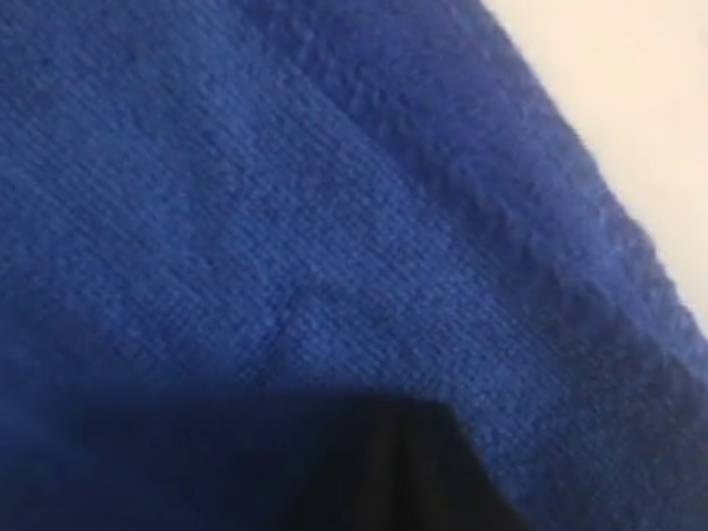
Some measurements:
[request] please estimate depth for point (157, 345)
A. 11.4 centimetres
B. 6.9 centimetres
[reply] A.
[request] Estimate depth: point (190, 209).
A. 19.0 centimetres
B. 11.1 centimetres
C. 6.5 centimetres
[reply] B.
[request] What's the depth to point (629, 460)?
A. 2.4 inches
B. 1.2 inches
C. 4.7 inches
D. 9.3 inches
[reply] C.
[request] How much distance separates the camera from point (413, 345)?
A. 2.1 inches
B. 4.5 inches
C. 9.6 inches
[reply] B.
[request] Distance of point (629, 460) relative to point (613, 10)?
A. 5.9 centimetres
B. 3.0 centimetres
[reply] A.
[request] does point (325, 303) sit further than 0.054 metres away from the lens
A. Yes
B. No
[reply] A.
